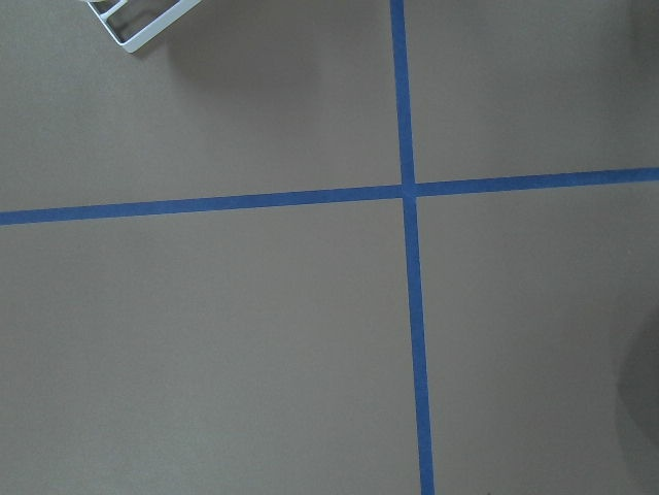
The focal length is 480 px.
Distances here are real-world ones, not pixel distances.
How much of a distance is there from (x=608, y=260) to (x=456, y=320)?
0.118 meters

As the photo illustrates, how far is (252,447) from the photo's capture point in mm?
362

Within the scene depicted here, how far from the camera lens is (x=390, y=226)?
356mm

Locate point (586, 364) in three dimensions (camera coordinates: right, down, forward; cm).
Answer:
(18.7, 8.3, 35.0)

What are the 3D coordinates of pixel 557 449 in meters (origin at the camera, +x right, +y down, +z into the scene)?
(0.167, 0.146, 0.351)

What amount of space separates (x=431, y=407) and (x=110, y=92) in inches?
13.38

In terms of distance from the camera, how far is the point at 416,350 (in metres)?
0.356

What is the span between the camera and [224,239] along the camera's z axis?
1.188 feet

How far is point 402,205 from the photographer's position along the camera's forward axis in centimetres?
35.5

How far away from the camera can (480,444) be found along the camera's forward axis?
1.161 ft

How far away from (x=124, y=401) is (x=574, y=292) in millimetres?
347

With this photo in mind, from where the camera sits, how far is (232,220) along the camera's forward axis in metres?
0.362

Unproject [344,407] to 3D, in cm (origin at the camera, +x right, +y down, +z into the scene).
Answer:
(1.1, 11.8, 35.9)

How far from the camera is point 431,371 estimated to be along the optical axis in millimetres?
355

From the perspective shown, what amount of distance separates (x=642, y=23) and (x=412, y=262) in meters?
0.241

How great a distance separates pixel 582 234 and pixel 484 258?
0.238ft

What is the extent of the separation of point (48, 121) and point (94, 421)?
0.234 meters

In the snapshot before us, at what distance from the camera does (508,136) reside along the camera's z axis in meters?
0.352
